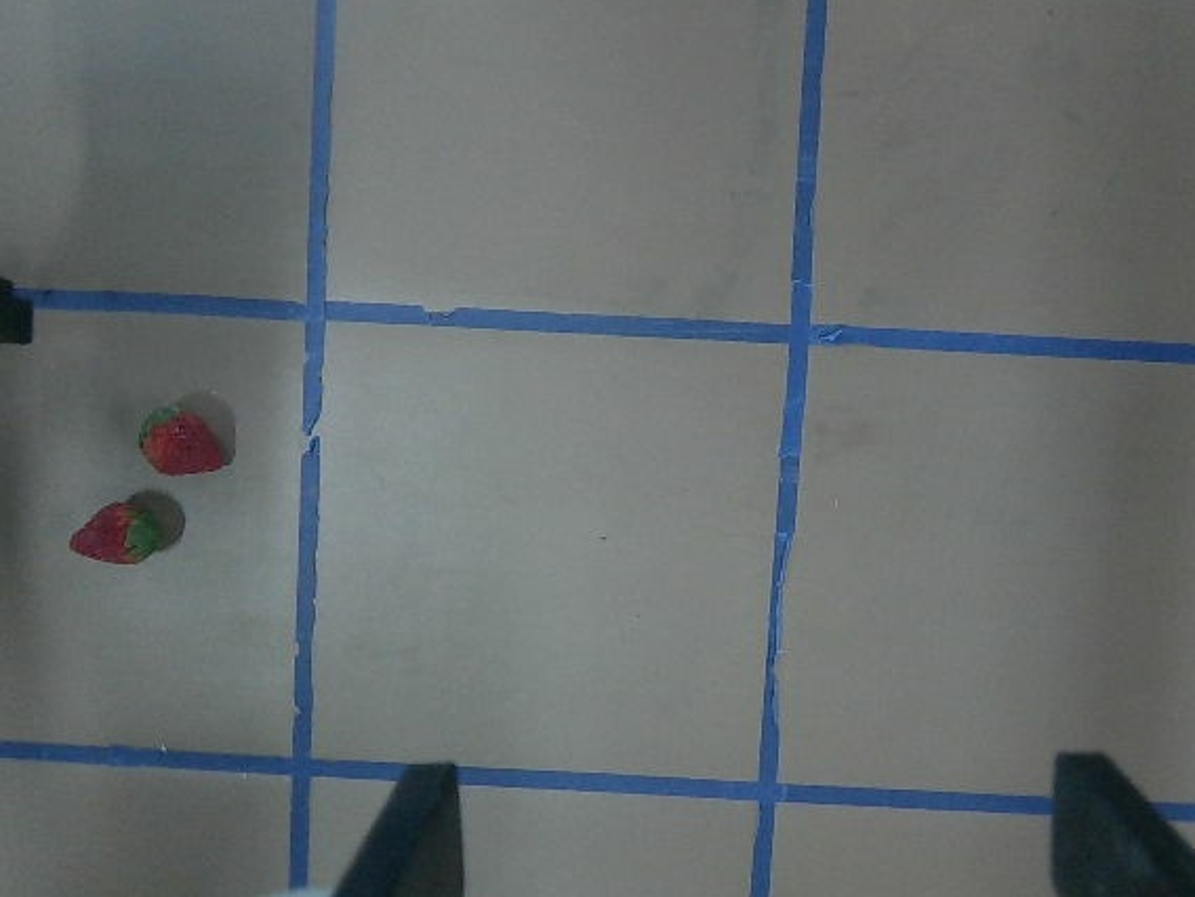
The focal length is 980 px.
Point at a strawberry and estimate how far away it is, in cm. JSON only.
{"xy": [179, 447], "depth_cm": 47.1}
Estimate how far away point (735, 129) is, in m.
0.482
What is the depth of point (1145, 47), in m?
0.479
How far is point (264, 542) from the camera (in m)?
0.497
